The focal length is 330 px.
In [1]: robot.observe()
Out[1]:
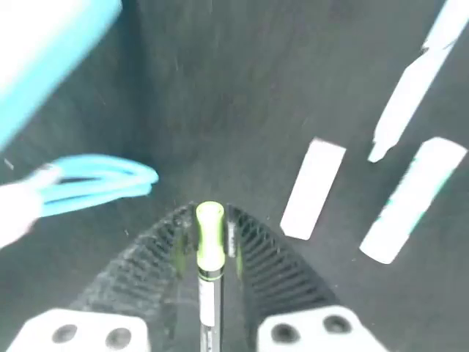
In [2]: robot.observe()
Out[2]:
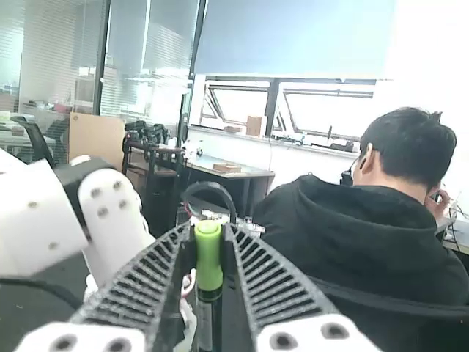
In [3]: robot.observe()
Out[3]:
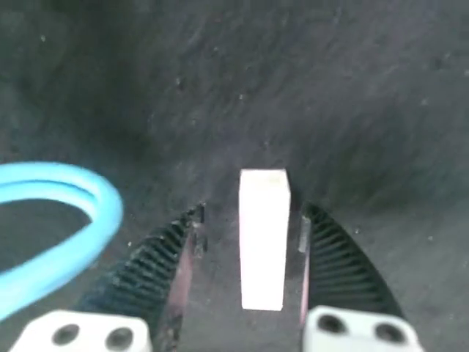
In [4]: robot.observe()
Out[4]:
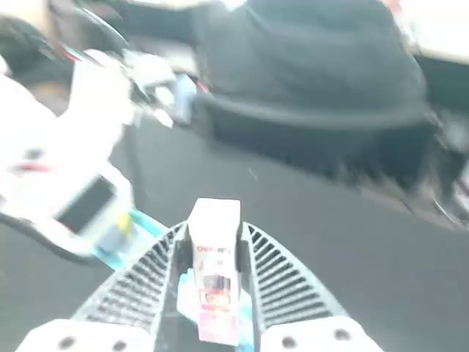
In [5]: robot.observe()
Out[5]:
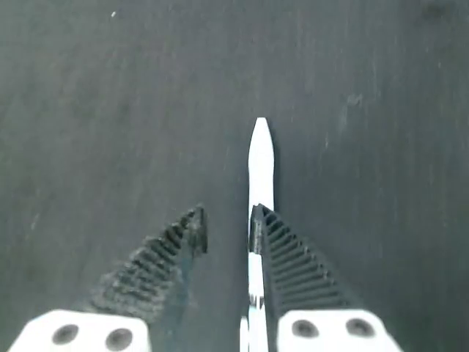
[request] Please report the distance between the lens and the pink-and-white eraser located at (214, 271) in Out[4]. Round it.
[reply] Its depth is about 13 cm.
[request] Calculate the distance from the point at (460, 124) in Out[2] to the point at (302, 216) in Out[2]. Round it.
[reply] Approximately 201 cm.
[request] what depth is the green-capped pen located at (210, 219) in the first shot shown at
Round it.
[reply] The camera is 12 cm from the green-capped pen located at (210, 219) in the first shot shown.
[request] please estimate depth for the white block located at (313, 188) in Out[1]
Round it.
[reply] Maybe 22 cm.
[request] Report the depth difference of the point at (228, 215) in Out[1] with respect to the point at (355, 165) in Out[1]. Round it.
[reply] -10 cm, approximately.
